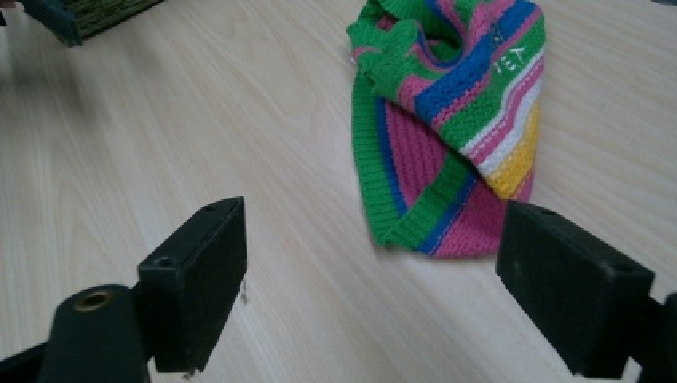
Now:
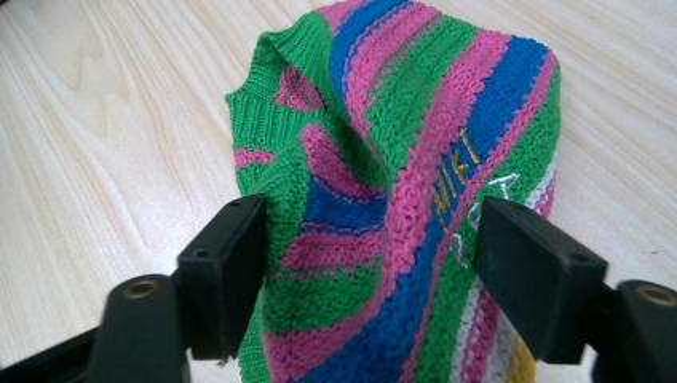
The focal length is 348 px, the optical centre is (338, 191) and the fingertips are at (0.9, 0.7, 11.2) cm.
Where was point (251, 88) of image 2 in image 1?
[360, 25]
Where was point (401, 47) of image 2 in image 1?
out of view
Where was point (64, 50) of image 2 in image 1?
[220, 18]
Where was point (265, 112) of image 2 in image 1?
[371, 31]
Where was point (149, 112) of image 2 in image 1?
[283, 48]
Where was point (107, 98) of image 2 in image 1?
[253, 42]
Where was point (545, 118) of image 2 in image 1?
[537, 28]
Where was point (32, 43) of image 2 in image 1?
[197, 15]
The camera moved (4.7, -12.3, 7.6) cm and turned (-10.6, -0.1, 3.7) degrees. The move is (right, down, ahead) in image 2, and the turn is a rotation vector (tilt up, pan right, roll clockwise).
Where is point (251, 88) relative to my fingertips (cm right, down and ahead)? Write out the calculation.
Same point in image 1: (360, 25)
Lens distortion: small
Without the rotation = (360, 25) rotated by (10.6, 0.1, -3.7) degrees = (349, -64)
Shift in y = -64 - 88 = -152 px
Pixels from centre = -64 - 191 = -255 px
Depth = (focal length * move down - pixels from centre * move ahead) / shift = (348 * (-12.3) - (-255) * 7.6) / (-152) = (-4280.4 - (-1938)) / (-152) = -2342.4 / (-152) = 15.4 cm
Right of the camera = (x - centre x) * depth / focal length = (251 - 338) * 15.4 / 348 = -3.9 cm
Down from the camera = (y - centre y) * depth / focal length = (88 - 191) * 15.4 / 348 = -4.6 cm
Offset = (right, down, depth) - fingertips = (-3.9, -4.6, 15.4) - (0.9, 0.7, 11.2) = (-4.8, -5.3, 4.2) cm
Is that point where the fingertips would close? no
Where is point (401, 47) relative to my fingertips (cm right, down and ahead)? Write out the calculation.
Same point in image 1: out of view, so can't triangulate
Depth ≈ 10.4 cm
Right of the camera = (x - centre x) * depth / focal length = (401 - 338) * 10.4 / 348 = 1.9 cm
Down from the camera = (y - centre y) * depth / focal length = (47 - 191) * 10.4 / 348 = -4.3 cm
Offset = (right, down, depth) - fingertips = (1.9, -4.3, 10.4) - (0.9, 0.7, 11.2) = (1.0, -5.0, -0.8) cm
Is that point where the fingertips would close? no
